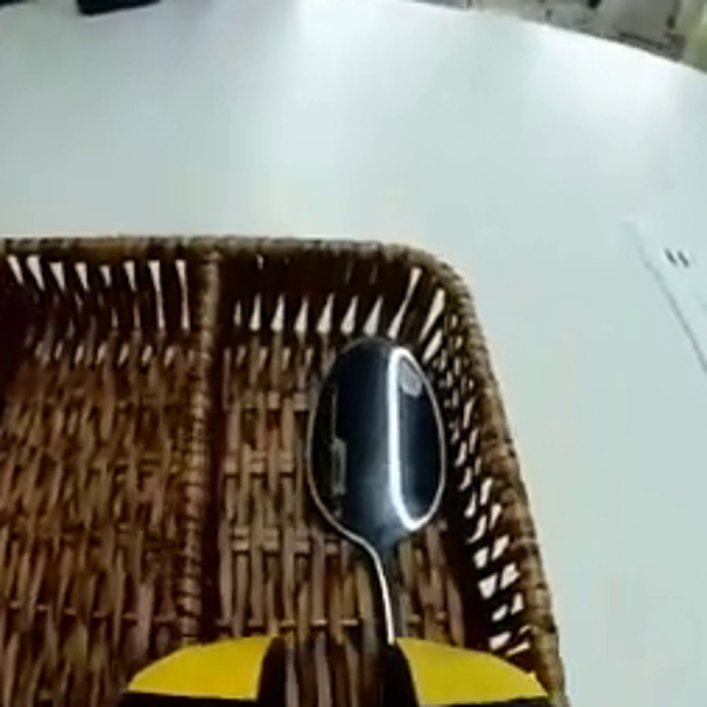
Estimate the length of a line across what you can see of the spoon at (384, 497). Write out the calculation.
Actual span ~ 3.7 cm
Edges: (314, 497), (440, 497)
Span in pixels = 440 - 314 = 126 px
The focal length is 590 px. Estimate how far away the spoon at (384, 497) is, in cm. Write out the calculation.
Distance from the camera = focal length * actual span / span in pixels = 590 * 3.7 / 126 = 17.3 cm
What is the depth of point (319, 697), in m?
0.143
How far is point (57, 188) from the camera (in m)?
0.284
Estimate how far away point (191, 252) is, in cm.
19.0
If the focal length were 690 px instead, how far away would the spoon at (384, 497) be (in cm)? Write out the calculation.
Distance from the camera = focal length * actual span / span in pixels = 690 * 3.7 / 126 = 20.3 cm
